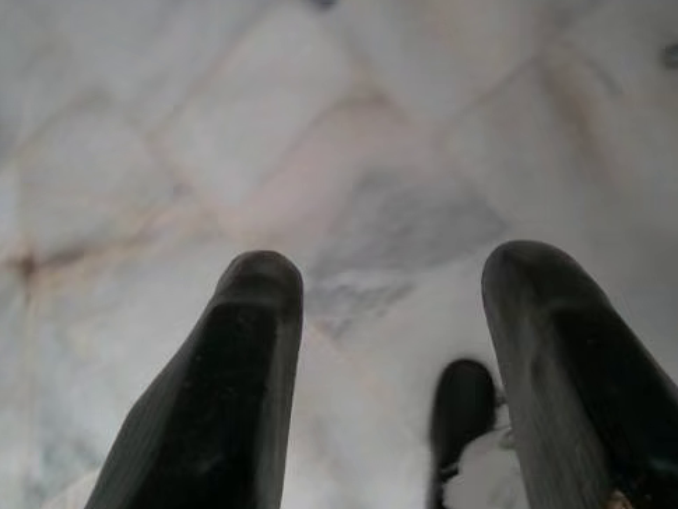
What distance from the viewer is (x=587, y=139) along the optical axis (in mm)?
686

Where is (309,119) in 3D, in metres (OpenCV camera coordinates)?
(-0.037, -0.172, 0.716)

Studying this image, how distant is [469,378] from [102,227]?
0.503m

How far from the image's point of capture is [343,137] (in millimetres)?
707

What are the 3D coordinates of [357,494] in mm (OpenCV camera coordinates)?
(21, 280, 661)

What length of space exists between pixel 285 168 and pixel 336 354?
0.786 ft

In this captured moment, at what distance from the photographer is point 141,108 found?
2.536ft

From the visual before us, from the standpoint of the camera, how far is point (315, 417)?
679 millimetres

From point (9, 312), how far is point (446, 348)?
572 millimetres

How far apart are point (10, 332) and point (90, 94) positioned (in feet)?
1.120

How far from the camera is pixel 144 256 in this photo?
2.398 feet

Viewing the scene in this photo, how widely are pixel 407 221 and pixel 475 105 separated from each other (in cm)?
17.0

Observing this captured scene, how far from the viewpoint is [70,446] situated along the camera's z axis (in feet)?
2.370

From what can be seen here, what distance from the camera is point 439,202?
68.2 cm

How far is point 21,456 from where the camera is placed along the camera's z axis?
0.733 meters

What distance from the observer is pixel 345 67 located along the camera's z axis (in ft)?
2.358

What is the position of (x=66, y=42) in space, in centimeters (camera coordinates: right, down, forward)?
(-39.7, -30.9, 82.7)

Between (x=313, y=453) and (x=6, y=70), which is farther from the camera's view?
(x=6, y=70)

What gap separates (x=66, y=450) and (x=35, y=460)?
0.044 metres

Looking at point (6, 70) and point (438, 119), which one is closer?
point (438, 119)

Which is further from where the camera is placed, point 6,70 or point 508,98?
point 6,70
